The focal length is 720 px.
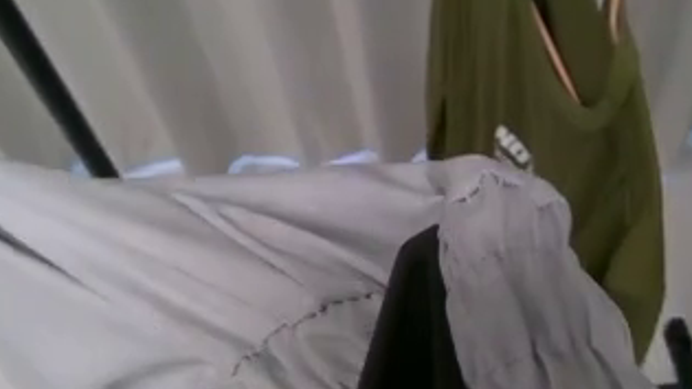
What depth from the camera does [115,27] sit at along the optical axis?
1.30m

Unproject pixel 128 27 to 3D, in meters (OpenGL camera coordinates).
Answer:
(-0.377, 0.288, -1.313)

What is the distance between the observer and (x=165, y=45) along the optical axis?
4.523 ft

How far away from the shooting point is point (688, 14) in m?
1.23

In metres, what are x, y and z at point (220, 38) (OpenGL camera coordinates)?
(-0.232, 0.291, -1.406)

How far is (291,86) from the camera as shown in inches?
58.04

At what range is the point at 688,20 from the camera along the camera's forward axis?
48.64 inches

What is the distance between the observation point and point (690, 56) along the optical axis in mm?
1284

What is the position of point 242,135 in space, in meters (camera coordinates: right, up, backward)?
(-0.224, 0.126, -1.624)

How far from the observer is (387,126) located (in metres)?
1.52

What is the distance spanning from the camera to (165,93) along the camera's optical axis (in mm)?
1444

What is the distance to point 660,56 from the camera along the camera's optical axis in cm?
130.8
